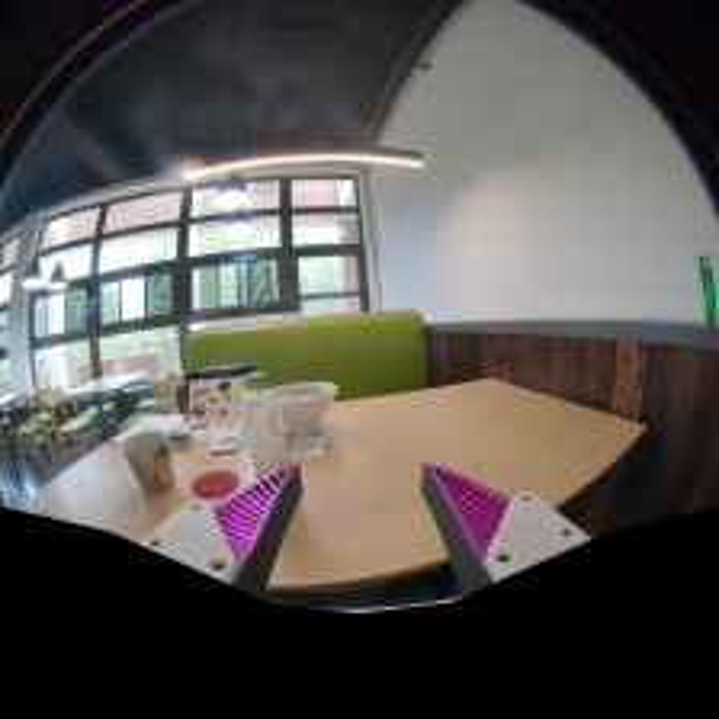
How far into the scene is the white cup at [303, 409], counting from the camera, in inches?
23.5 in, roughly.
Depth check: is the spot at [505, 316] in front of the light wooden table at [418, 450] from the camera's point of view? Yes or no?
no
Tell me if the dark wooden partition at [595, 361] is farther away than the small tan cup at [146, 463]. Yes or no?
yes
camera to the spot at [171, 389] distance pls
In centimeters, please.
About 219.4 cm.
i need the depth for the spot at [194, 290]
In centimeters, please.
It's 287.5 cm away.
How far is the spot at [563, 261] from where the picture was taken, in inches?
Approximately 32.8 in.
